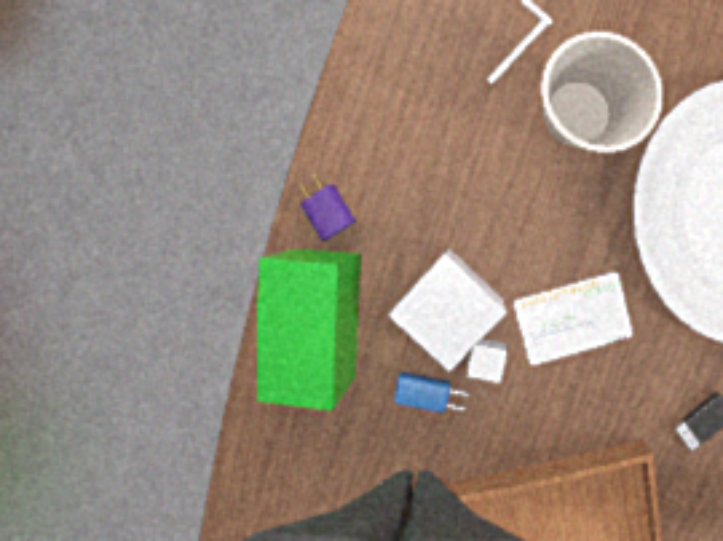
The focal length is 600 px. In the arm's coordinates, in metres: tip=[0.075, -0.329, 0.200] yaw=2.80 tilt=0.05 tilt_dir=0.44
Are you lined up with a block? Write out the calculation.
Block: pixel (448, 309)
Spot straight below the gripper: (456, 297)
Gap right in the image: about -0.006 m
Gap up in the image: about -0.009 m
Image right, in the arm's axes = (cos(yaw), sin(yaw)) = (cos(2.80), sin(2.80)) = (-0.942, 0.335)
Image up, in the arm's axes = (-sin(yaw), cos(yaw)) = (-0.335, -0.942)
Move = gap right * image right + gap up * image up = -0.006 * (-0.942, 0.335) + (-0.009) * (-0.335, -0.942) = (0.009, 0.006) m
Goal = tip + move = (0.075, -0.329) + (0.009, 0.006) = (0.084, -0.323) m
Distance to move = sqrt(0.009^2 + 0.006^2) = 0.011 m
Lined up (within 0.02 m)? 0.011 < 0.02, so yes
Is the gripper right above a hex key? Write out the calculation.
Hex key: pixel (518, 52)
Spot straight below the gripper: (456, 297)
Gap right in the image: about 0.046 m
Gap up in the image: about 0.184 m
Image right, in the arm's axes = (cos(yaw), sin(yaw)) = (cos(2.80), sin(2.80)) = (-0.942, 0.335)
Image up, in the arm's axes = (-sin(yaw), cos(yaw)) = (-0.335, -0.942)
Move = gap right * image right + gap up * image up = 0.046 * (-0.942, 0.335) + 0.184 * (-0.335, -0.942) = (-0.105, -0.158) m
Goal = tip + move = (0.075, -0.329) + (-0.105, -0.158) = (-0.030, -0.487) m
Distance to move = sqrt((-0.105)^2 + (-0.158)^2) = 0.190 m
Lined up (within 0.02 m)? 0.190 >= 0.02, so no
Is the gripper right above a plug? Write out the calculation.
Plug: pixel (424, 392)
Spot straight below the gripper: (456, 297)
Gap right in the image: about -0.028 m
Gap up in the image: about -0.083 m
Image right, in the arm's axes = (cos(yaw), sin(yaw)) = (cos(2.80), sin(2.80)) = (-0.942, 0.335)
Image up, in the arm's axes = (-sin(yaw), cos(yaw)) = (-0.335, -0.942)
Move = gap right * image right + gap up * image up = -0.028 * (-0.942, 0.335) + (-0.083) * (-0.335, -0.942) = (0.054, 0.069) m
Goal = tip + move = (0.075, -0.329) + (0.054, 0.069) = (0.129, -0.260) m
Distance to move = sqrt(0.054^2 + 0.069^2) = 0.088 m
Lined up (within 0.02 m)? 0.088 >= 0.02, so no
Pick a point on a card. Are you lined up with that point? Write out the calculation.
Card: pixel (574, 317)
Spot straight below the gripper: (456, 297)
Gap right in the image: about 0.092 m
Gap up in the image: about -0.025 m
Image right, in the arm's axes = (cos(yaw), sin(yaw)) = (cos(2.80), sin(2.80)) = (-0.942, 0.335)
Image up, in the arm's axes = (-sin(yaw), cos(yaw)) = (-0.335, -0.942)
Move = gap right * image right + gap up * image up = 0.092 * (-0.942, 0.335) + (-0.025) * (-0.335, -0.942) = (-0.078, 0.054) m
Goal = tip + move = (0.075, -0.329) + (-0.078, 0.054) = (-0.003, -0.275) m
Distance to move = sqrt((-0.078)^2 + 0.054^2) = 0.095 m
Lined up (within 0.02 m)? 0.095 >= 0.02, so no
